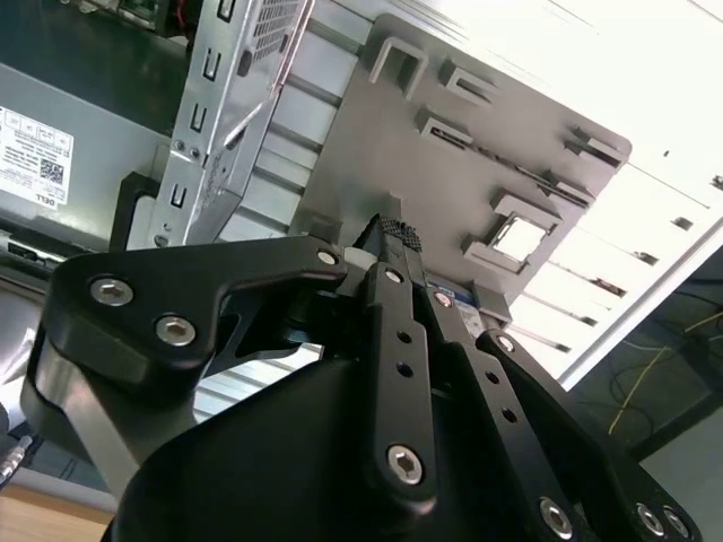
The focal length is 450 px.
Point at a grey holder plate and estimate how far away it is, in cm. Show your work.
Pixel: (385, 163)
Edges: (336, 120), (575, 223)
Span in the image = sqrt((575 - 336)^2 + (223 - 120)^2) = 260 px
True span ≈ 21.6 cm
Depth = focal length * true span / span in the image = 450 * 21.6 / 260 = 37.4 cm
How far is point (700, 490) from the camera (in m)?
1.554
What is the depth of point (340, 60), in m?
0.325
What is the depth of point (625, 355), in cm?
153.1
